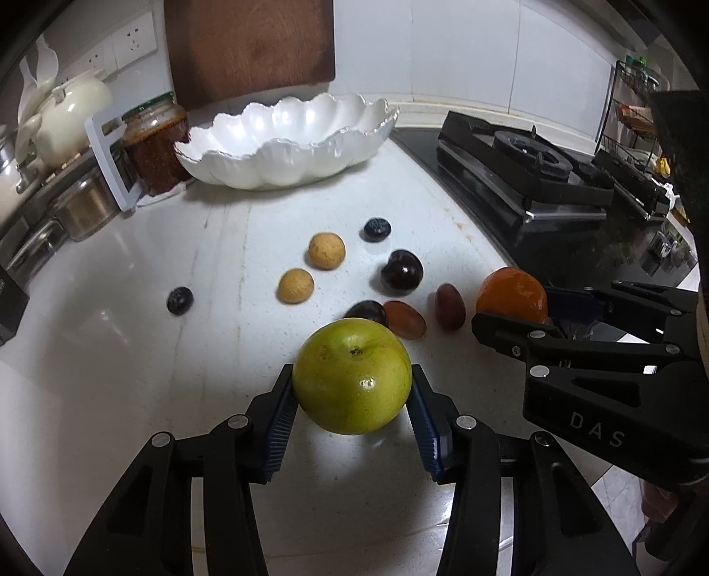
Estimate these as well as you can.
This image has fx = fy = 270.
Prompt: narrower than 0.8 inches, the green apple? Return a boolean.
Response: False

Prompt: If I drew a straight line from the white scalloped bowl @ (291, 142) to the green apple @ (353, 368), how long would it be? Use a full sentence.
Response: Between the white scalloped bowl @ (291, 142) and the green apple @ (353, 368), the distance is 7.5 inches.

Prompt: depth of the white scalloped bowl
Use a full sentence.
Response: The z-distance from the camera to the white scalloped bowl is 7.6 inches.

